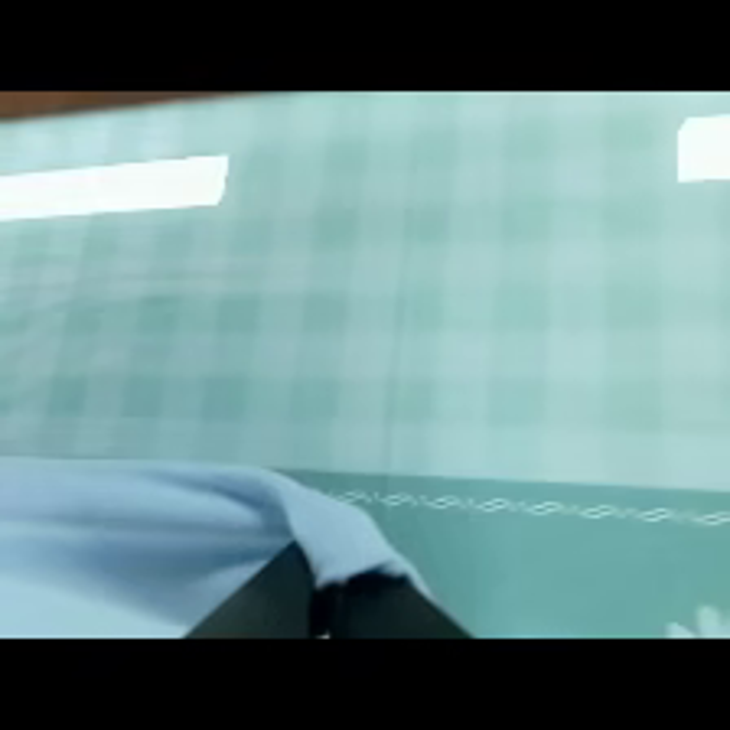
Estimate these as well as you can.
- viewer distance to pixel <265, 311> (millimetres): 648
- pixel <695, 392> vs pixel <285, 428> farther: pixel <285, 428>
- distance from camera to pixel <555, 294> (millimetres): 577
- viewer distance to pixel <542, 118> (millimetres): 625
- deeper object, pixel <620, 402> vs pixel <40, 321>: pixel <40, 321>
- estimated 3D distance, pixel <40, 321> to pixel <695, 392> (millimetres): 570
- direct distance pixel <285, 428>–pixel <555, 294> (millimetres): 236
